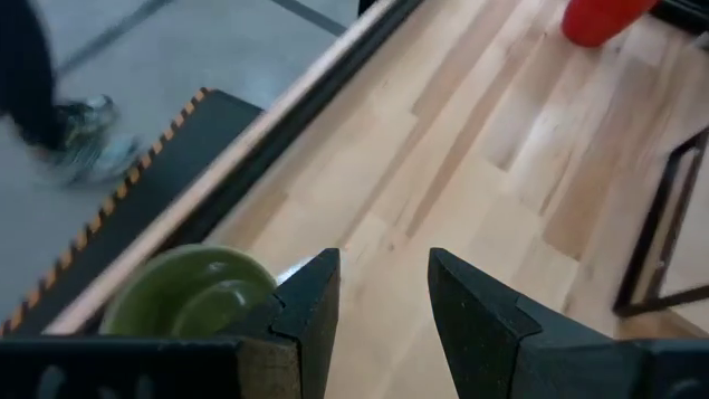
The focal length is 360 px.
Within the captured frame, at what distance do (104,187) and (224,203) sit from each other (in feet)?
3.876

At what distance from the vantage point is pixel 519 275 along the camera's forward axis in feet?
1.008

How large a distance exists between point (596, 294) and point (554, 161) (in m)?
0.131

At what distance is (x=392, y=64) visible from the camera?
15.62 inches

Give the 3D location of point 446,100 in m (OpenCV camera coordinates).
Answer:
(0.097, -0.105, 0.382)

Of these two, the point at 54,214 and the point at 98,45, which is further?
the point at 98,45

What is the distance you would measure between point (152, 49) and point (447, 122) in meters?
1.574

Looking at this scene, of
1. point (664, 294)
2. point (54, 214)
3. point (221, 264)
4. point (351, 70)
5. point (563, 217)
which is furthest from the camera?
point (54, 214)

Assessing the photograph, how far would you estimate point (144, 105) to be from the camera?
1386 mm

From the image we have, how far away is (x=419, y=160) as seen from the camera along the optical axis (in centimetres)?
34.8

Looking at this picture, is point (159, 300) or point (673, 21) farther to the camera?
point (673, 21)

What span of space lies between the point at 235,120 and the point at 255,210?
1114 millimetres

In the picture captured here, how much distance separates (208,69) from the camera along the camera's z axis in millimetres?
1483

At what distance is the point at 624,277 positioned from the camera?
1.024ft

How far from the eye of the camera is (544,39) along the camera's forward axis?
0.433 meters

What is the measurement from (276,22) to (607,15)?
1505 mm

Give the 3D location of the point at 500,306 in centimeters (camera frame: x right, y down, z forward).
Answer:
(2.8, 2.1, 6.9)

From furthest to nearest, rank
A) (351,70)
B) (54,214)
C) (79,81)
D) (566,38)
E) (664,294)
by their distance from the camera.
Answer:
(79,81), (54,214), (566,38), (351,70), (664,294)

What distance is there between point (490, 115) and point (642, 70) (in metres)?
0.214

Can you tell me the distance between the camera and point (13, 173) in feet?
4.018

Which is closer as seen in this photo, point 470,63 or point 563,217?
point 563,217

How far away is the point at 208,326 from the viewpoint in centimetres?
26.9

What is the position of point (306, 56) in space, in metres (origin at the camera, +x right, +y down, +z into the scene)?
(-0.206, -0.611, 1.550)
